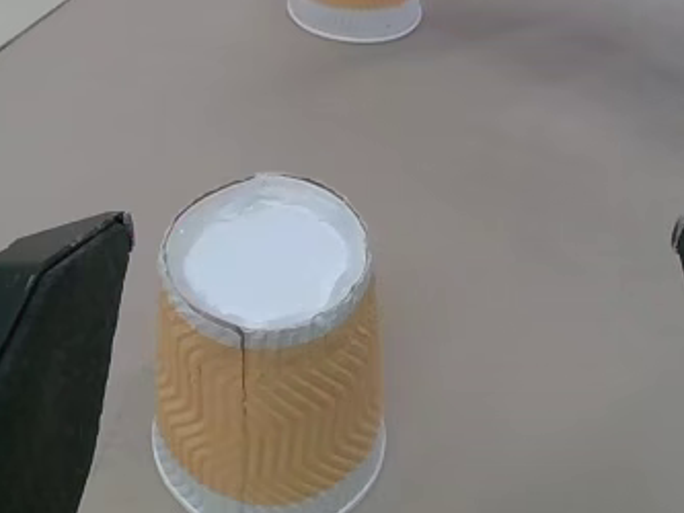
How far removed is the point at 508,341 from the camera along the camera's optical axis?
28.5cm

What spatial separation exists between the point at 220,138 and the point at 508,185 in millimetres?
124

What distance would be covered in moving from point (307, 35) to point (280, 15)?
0.024m

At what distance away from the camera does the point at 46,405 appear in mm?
76

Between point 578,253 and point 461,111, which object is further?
point 461,111

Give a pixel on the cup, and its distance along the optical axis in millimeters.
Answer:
(270, 353), 184 millimeters

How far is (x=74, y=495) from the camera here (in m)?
0.086

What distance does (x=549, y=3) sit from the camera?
0.448 metres

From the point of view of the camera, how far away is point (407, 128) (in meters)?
0.362

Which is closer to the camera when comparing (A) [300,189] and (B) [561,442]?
(A) [300,189]

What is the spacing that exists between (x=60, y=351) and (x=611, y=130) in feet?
1.094

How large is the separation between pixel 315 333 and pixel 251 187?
4.6cm

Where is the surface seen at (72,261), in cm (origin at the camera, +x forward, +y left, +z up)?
(8.3, 2.8, 0.0)

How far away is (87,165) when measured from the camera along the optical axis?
0.333 m

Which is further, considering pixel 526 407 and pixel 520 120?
pixel 520 120

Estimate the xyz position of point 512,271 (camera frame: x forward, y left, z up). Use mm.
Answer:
(307, -63, -5)

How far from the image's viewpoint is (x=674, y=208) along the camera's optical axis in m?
0.334

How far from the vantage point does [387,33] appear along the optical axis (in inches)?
16.17
